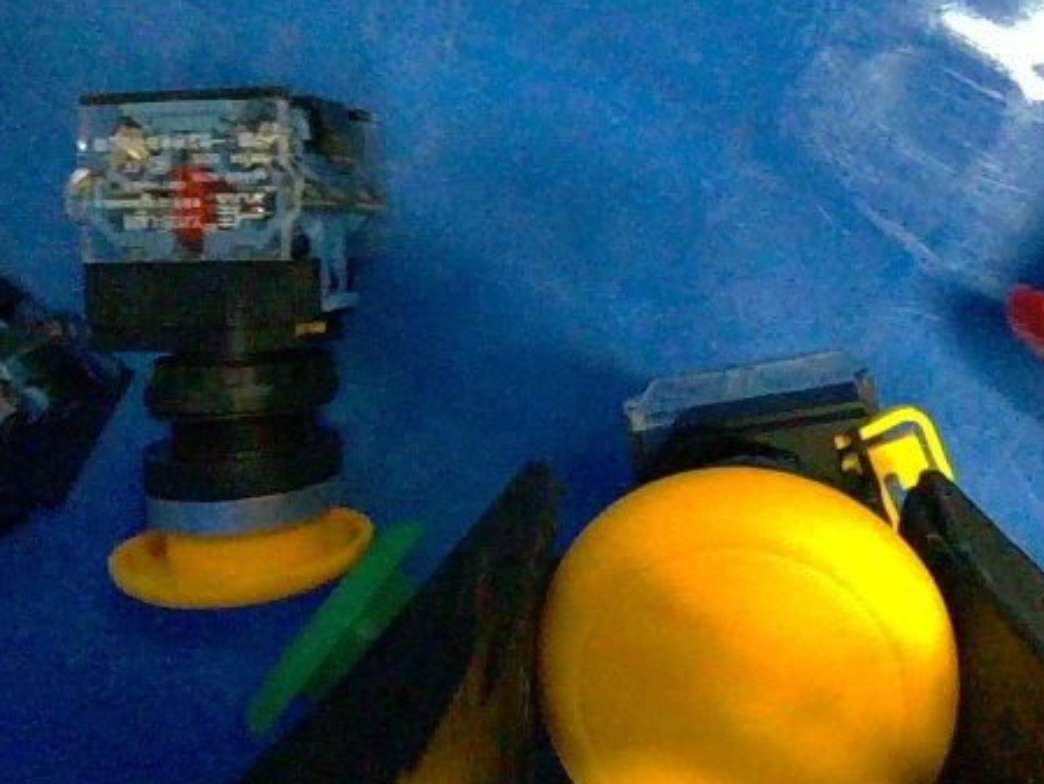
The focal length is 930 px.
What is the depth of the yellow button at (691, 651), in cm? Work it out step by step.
Real size ~ 3.6 cm
Endpoints: (540, 651), (956, 651)
Size in pixels = 956 - 540 = 416 px
Distance = focal length * real size / size in pixels = 930 * 3.6 / 416 = 8.0 cm
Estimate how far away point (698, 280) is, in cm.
15.2
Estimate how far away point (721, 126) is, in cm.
14.9
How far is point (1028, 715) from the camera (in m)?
0.07
